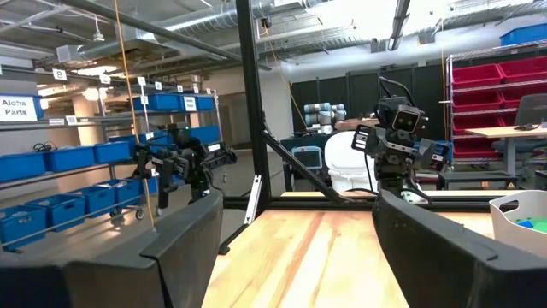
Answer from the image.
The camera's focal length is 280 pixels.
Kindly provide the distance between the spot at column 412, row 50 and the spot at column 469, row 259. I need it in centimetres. 480.8 centimetres.
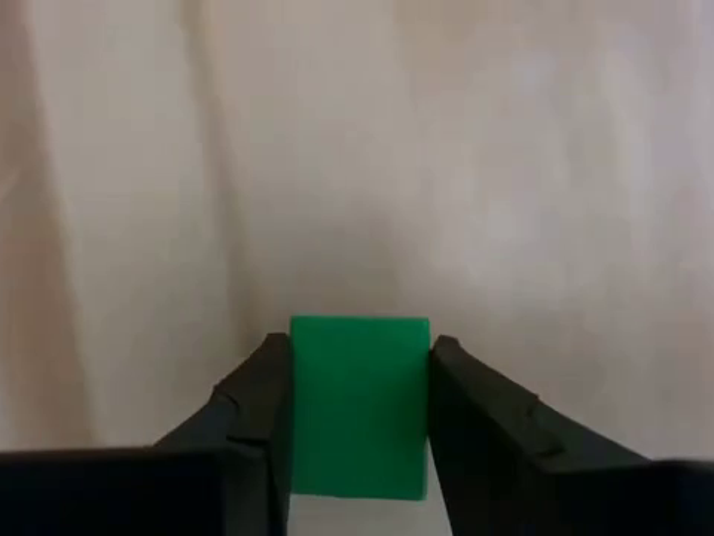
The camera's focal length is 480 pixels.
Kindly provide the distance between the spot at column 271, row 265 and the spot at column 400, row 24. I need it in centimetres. 6.9 centimetres.
